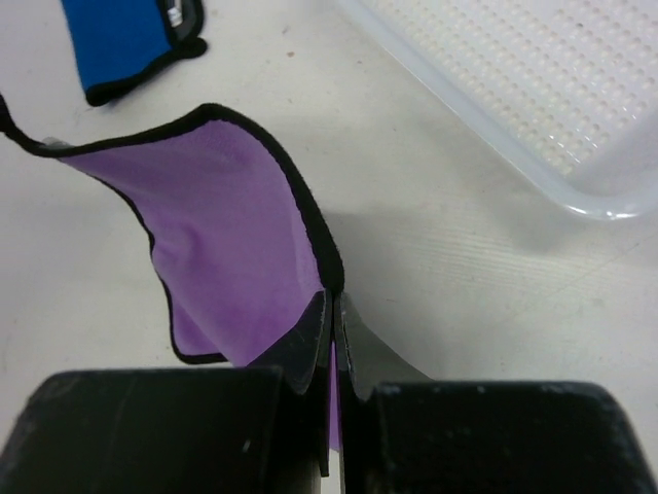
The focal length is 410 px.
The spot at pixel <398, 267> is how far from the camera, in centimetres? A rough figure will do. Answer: ~34 cm
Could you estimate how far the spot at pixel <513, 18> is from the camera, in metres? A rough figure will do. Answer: ~0.33 m
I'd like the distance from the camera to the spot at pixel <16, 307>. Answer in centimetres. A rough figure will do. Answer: ~47 cm
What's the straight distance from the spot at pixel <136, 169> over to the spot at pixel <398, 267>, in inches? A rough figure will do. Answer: ~8 in
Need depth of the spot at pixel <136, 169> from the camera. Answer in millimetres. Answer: ~257 mm
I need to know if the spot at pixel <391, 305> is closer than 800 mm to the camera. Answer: Yes
